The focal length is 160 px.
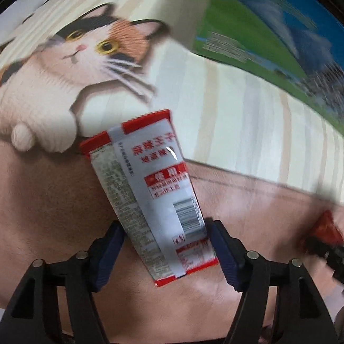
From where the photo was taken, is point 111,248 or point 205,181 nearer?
point 111,248

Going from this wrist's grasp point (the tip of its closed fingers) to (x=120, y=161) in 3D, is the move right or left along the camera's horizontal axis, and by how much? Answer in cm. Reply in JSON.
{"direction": "left", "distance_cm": 2.3}

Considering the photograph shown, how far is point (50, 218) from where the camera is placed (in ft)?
0.32

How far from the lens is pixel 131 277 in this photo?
108mm

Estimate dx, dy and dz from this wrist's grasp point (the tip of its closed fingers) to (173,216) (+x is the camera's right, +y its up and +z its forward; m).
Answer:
(0.007, 0.011, -0.027)

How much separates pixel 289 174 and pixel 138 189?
12.1 cm

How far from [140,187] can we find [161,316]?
0.420 feet

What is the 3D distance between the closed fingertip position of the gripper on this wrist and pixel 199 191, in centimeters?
4.1

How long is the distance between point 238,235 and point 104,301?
0.13 metres

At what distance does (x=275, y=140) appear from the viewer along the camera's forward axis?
0.360ft

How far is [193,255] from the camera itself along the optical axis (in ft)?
0.36

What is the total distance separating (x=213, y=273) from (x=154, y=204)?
3.26 inches

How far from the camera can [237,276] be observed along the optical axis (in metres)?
0.06

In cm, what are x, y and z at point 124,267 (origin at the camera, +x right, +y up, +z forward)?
(-3.7, -7.5, 10.8)

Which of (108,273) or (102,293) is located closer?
(108,273)

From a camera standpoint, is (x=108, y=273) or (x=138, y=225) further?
(x=138, y=225)

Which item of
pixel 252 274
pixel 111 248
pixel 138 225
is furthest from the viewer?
pixel 138 225

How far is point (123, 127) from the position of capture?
3.41 inches

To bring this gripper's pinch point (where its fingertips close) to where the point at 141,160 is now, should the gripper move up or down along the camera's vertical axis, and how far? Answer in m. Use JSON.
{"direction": "up", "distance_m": 0.047}

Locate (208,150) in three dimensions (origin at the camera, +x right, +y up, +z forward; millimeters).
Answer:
(25, 14, 107)

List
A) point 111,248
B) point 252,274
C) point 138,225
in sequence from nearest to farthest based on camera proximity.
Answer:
point 252,274 → point 111,248 → point 138,225

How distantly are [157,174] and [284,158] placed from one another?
10.3cm

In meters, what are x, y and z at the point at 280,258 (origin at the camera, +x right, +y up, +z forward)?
(0.110, -0.085, 0.119)

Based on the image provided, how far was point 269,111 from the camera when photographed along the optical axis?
10.9cm

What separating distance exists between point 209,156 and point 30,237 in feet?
0.53

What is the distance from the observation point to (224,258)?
7.7 centimetres

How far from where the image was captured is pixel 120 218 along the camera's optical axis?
97 mm
